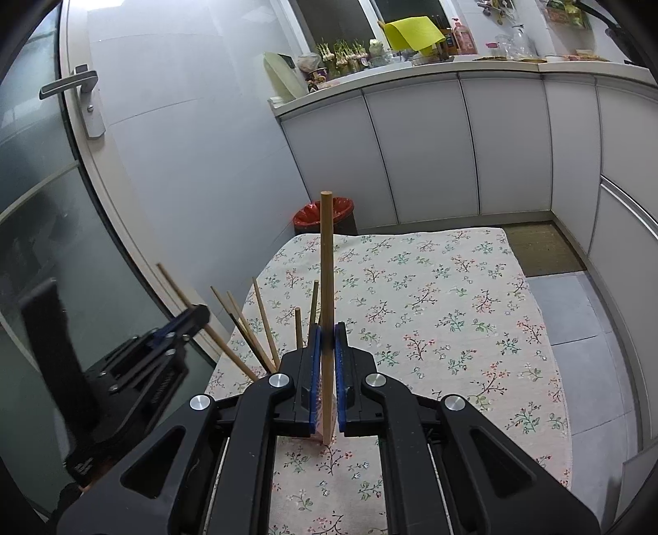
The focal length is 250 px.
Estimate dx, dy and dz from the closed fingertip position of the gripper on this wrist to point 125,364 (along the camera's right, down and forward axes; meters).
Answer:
(-0.164, 0.040, 0.013)

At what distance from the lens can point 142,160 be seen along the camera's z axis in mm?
456

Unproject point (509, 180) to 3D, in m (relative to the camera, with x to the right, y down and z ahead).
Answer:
(0.798, -0.393, 0.863)

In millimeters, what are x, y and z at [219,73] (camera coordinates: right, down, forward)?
(-402, -718, 662)

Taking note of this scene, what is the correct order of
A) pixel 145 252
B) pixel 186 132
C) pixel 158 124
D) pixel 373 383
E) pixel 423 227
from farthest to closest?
pixel 423 227 → pixel 186 132 → pixel 158 124 → pixel 145 252 → pixel 373 383

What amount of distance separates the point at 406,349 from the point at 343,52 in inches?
65.27

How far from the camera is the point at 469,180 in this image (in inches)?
36.88

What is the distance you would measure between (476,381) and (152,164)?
0.805 m

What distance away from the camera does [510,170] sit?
32.87 inches

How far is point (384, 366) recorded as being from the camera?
376mm

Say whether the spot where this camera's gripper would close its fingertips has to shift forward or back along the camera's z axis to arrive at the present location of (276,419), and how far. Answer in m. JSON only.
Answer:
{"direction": "back", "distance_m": 0.064}

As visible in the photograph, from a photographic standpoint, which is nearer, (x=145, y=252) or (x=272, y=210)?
(x=145, y=252)

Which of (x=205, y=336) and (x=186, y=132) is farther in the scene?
(x=186, y=132)

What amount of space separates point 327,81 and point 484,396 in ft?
5.603

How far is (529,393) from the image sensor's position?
0.235 m

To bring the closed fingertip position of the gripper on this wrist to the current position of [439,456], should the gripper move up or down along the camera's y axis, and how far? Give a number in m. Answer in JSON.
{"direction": "down", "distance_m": 0.019}

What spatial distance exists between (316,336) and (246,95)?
3.465 ft

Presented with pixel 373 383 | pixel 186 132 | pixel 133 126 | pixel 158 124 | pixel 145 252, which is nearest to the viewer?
pixel 373 383

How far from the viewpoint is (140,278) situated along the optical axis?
36.5 centimetres

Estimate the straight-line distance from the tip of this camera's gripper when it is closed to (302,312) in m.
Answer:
0.417

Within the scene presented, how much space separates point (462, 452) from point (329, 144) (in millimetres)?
1152

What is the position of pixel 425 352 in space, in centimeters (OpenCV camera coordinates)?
(15.5, 13.3, 36.9)

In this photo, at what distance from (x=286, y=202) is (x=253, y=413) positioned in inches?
41.19

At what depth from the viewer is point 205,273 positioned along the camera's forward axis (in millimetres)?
648

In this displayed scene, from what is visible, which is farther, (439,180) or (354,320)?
(439,180)

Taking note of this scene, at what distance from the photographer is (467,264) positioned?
48.2 cm

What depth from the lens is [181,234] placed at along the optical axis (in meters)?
0.582
